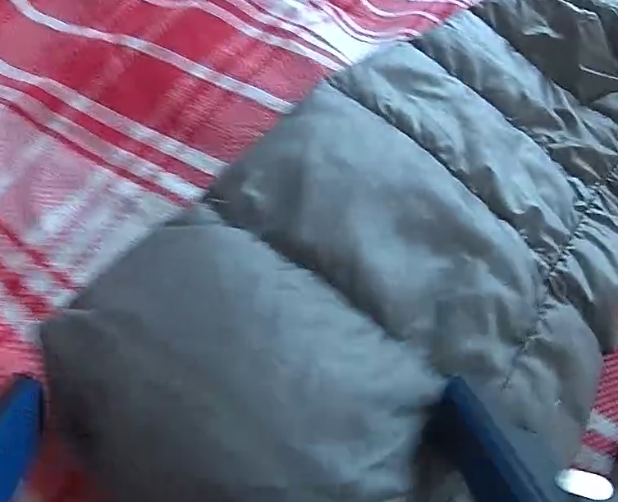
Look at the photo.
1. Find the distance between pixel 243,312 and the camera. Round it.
Approximately 12 centimetres.
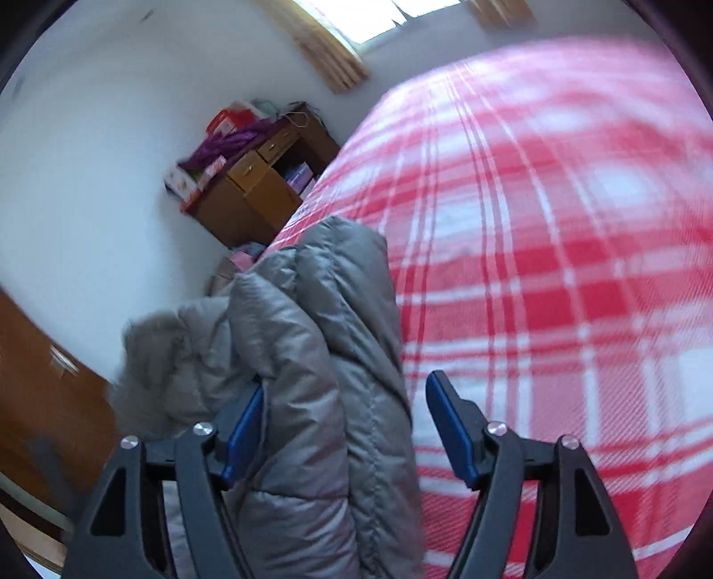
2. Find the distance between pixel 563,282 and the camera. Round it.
Approximately 14 centimetres.
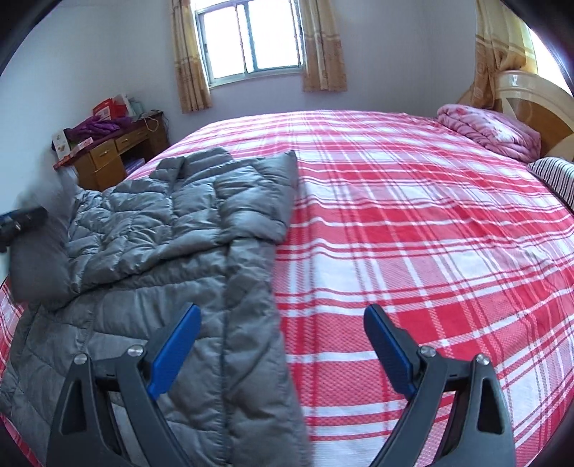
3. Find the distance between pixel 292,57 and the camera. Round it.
Approximately 146 centimetres.
